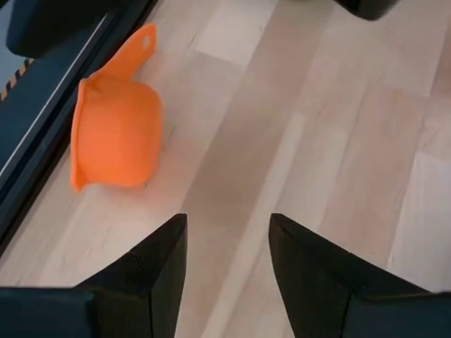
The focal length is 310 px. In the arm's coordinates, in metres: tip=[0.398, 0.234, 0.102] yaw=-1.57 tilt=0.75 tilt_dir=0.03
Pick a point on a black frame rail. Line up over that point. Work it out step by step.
Black frame rail: at (38, 123)
Spot straight below the gripper: (219, 259)
Offset right in the image ~ -0.130 m
Offset up in the image ~ 0.094 m
Image right, in the arm's axes = (cos(yaw), sin(yaw)) = (cos(-1.57), sin(-1.57)) = (0.001, -1.000)
Image up, in the arm's axes = (-sin(yaw), cos(yaw)) = (1.000, 0.001)
Move = offset right * image right + offset up * image up = -0.130 * (0.001, -1.000) + 0.094 * (1.000, 0.001) = (0.094, 0.130) m
Target = tip + move = (0.398, 0.234) + (0.094, 0.130) = (0.492, 0.364) m
Distance to move = sqrt(0.094**2 + 0.130**2) = 0.160 m
Lined up already (within 0.02 m)? 0.160 >= 0.02, so no
